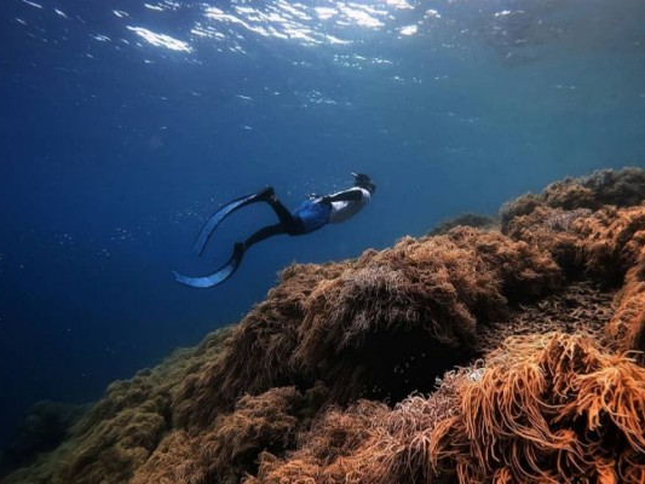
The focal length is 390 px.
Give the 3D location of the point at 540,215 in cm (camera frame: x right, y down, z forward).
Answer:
(396, -47, 697)

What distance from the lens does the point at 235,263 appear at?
26.1 ft

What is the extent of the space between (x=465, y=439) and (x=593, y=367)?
2.65ft

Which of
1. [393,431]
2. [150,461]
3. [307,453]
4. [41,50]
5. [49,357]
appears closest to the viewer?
[393,431]

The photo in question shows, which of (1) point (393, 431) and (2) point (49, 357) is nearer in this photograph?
(1) point (393, 431)

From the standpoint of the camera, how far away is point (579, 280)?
4.83m

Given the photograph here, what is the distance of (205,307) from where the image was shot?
72458 millimetres

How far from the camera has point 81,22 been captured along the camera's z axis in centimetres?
2309

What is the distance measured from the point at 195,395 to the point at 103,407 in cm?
426

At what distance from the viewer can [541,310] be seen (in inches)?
174

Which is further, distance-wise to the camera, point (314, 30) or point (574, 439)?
point (314, 30)

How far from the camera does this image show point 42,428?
16.9 m

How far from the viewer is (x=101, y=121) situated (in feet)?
133

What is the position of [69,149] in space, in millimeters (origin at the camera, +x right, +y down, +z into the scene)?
(-31237, -11433, 48537)

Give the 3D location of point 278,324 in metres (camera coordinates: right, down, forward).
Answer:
(-0.61, 1.16, 5.43)

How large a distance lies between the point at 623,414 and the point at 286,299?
4.25m

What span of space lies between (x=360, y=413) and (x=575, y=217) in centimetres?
499

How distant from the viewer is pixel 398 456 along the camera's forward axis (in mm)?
2339

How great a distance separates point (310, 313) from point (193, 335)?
4750 centimetres

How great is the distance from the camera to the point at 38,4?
2095cm

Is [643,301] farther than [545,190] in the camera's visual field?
No

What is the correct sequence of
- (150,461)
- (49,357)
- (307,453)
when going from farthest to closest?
(49,357)
(150,461)
(307,453)

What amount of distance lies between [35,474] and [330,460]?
946cm
